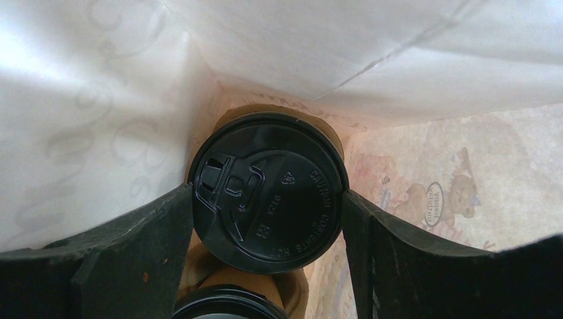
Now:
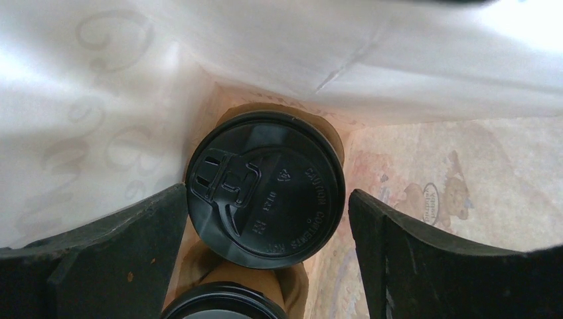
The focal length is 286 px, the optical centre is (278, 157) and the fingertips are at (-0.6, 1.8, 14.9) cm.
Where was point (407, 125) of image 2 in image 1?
[415, 125]
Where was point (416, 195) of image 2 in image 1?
[419, 195]
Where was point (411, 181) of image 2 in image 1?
[414, 182]
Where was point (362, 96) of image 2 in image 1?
[382, 93]
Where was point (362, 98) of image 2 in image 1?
[380, 95]
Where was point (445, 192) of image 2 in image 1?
[450, 191]
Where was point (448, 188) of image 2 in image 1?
[454, 186]
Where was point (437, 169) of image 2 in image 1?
[443, 167]
